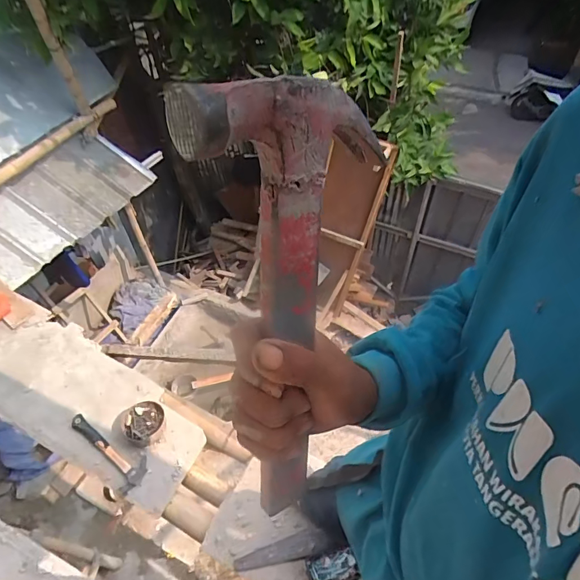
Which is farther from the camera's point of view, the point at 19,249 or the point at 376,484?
the point at 19,249

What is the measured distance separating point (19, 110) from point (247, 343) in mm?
2598

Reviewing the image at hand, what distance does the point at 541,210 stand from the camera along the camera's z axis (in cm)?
26.1

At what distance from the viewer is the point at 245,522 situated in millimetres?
1188

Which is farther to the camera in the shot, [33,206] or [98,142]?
[98,142]

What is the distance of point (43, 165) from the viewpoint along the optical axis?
227.7cm

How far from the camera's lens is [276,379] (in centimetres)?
23.6

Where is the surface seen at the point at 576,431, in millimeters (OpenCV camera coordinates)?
(134, 66, 196)

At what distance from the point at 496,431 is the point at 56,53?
98.23 inches

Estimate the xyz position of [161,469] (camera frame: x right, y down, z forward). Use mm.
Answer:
(-394, 553, 1288)

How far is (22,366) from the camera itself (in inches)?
57.46

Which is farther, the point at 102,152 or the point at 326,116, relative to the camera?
the point at 102,152

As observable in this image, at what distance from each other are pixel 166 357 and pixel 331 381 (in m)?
1.197

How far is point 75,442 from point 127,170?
1.725 metres

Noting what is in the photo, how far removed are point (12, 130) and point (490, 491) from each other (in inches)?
105.89

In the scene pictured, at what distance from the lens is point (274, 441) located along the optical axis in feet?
0.851

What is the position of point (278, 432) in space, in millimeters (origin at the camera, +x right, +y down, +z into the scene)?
(-7, 88, 257)

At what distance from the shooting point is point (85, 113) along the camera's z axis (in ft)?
8.020

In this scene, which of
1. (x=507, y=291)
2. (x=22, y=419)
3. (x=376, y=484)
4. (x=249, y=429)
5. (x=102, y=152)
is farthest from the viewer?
(x=102, y=152)

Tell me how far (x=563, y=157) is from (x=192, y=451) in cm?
131.8

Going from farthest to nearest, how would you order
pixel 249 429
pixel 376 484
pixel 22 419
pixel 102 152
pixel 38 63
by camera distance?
pixel 102 152 > pixel 38 63 > pixel 22 419 > pixel 376 484 > pixel 249 429

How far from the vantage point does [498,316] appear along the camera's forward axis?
296 mm

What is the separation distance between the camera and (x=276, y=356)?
9.25 inches
